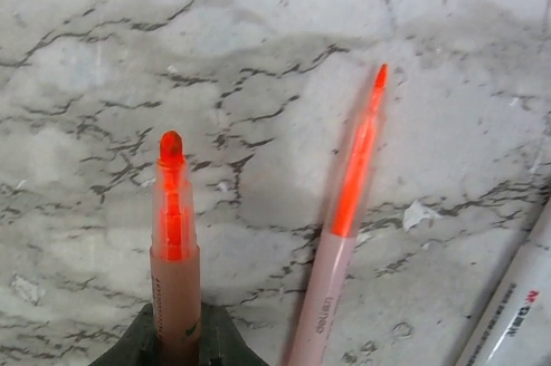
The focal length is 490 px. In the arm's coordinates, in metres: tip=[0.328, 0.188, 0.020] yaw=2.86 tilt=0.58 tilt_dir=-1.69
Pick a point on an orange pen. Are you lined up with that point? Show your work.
Orange pen: pixel (176, 263)
Where the gripper would land: (188, 306)
Offset right in the picture ~ 0.003 m
Offset up in the picture ~ 0.029 m
Picture right, in the arm's axes = (cos(yaw), sin(yaw)) = (cos(2.86), sin(2.86)) = (-0.961, 0.278)
Picture up, in the arm's axes = (-sin(yaw), cos(yaw)) = (-0.278, -0.961)
Move = offset right * picture right + offset up * picture up = 0.003 * (-0.961, 0.278) + 0.029 * (-0.278, -0.961) = (-0.011, -0.027) m
New position = tip + move = (0.328, 0.188) + (-0.011, -0.027) = (0.317, 0.161) m
Length of the move = sqrt((-0.011)**2 + (-0.027)**2) = 0.029 m
Lined up (within 0.02 m)? 0.029 >= 0.02, so no
